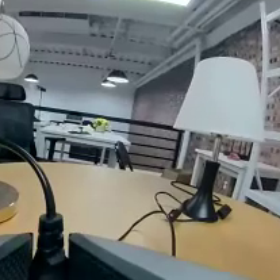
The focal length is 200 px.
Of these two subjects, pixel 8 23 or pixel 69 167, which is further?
pixel 69 167

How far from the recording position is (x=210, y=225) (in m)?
0.462

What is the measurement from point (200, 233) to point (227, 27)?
2993 mm

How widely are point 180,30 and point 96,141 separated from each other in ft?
8.122

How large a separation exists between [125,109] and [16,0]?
3293 millimetres

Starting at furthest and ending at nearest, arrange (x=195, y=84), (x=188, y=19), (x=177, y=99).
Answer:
(x=177, y=99) → (x=188, y=19) → (x=195, y=84)

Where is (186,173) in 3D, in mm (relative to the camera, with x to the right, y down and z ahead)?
(616, 441, 2836)

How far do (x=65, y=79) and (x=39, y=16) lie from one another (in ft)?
5.889

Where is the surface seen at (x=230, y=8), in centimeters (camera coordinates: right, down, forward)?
(128.1, -162.2, 247.8)

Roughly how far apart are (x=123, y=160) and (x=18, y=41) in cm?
102.9

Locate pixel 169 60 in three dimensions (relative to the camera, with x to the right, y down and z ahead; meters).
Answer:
(0.677, -1.629, 4.278)

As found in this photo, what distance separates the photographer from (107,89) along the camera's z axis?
4.759 metres

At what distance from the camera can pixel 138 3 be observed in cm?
270.1

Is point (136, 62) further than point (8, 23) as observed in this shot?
Yes

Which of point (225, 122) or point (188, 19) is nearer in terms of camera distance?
point (225, 122)

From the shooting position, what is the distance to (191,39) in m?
3.423

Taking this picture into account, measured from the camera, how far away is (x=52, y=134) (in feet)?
4.867

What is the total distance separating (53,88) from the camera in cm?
439.9

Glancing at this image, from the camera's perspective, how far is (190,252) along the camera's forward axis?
33.7 cm

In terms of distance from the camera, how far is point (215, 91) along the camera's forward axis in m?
0.427

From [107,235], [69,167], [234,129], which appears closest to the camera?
[107,235]

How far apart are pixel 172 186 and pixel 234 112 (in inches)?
14.81

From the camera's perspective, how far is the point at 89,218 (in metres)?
0.365
